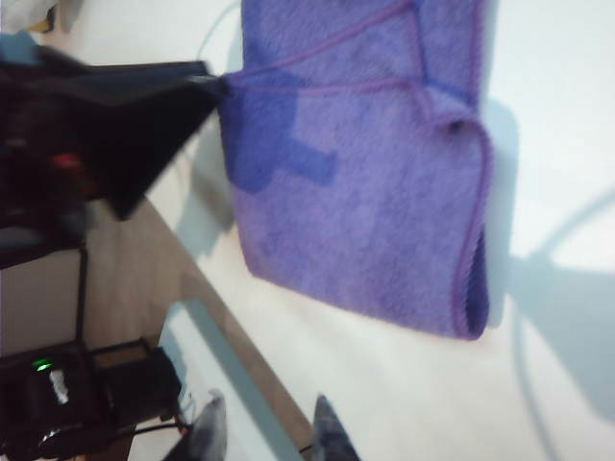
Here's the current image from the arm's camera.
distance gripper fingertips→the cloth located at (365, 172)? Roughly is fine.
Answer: 5 inches.
